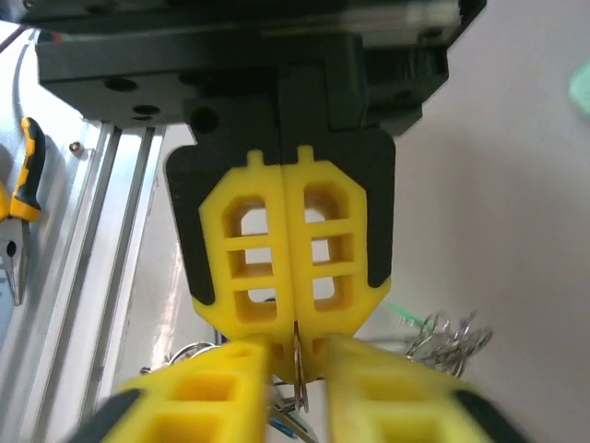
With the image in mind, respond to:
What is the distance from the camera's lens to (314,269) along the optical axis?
8.7 cm

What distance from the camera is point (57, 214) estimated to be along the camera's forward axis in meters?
0.298

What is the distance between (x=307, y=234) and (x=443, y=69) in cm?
6.1

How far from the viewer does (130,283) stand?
28.1 centimetres

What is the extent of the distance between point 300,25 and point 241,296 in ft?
0.211

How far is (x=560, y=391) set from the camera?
252mm

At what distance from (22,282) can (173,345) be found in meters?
0.124

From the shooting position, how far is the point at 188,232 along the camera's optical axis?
84mm

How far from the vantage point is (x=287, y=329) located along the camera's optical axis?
9.0 cm

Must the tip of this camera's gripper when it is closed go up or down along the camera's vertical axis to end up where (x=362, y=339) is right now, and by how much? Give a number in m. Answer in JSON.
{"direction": "down", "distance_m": 0.053}

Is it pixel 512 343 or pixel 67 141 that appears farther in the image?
pixel 67 141

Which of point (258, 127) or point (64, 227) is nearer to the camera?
point (258, 127)

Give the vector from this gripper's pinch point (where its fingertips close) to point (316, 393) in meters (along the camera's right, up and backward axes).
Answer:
(0.015, -0.087, -0.158)

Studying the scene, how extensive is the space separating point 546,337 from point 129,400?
11.81 inches

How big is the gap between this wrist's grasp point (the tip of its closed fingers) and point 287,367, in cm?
0.5

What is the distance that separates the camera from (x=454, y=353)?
260 mm

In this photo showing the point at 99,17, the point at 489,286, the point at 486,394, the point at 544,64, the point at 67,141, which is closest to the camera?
the point at 99,17

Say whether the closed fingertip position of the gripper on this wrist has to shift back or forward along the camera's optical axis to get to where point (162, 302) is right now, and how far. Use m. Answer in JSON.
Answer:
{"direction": "forward", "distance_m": 0.181}

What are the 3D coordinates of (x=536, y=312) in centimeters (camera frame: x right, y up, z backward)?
(18.3, -6.8, -27.0)

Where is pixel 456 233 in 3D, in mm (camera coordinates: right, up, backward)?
(132, -9, -291)

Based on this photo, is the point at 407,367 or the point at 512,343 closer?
the point at 407,367

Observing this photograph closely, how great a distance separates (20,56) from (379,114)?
39.9 cm

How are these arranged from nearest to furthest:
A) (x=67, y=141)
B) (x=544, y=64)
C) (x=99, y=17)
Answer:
1. (x=99, y=17)
2. (x=67, y=141)
3. (x=544, y=64)

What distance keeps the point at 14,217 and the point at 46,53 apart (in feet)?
0.880

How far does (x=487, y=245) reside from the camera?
287 millimetres

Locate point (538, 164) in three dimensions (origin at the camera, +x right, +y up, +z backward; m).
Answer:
(0.212, 0.049, -0.310)

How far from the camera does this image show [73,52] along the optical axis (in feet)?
0.240
